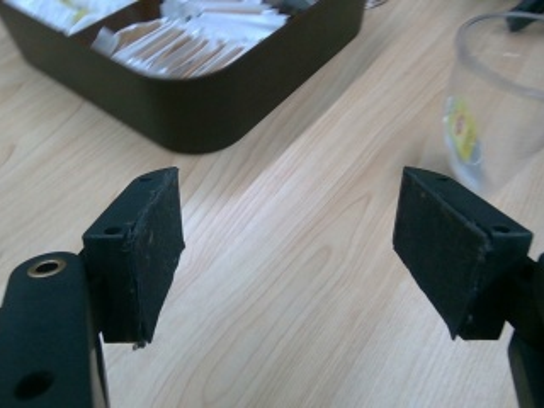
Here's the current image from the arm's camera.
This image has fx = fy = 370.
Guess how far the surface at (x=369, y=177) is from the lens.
About 0.250 m from the camera.

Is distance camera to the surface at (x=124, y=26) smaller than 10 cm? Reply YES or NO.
NO

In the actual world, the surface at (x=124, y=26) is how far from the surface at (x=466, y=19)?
I'd say 0.326 m.

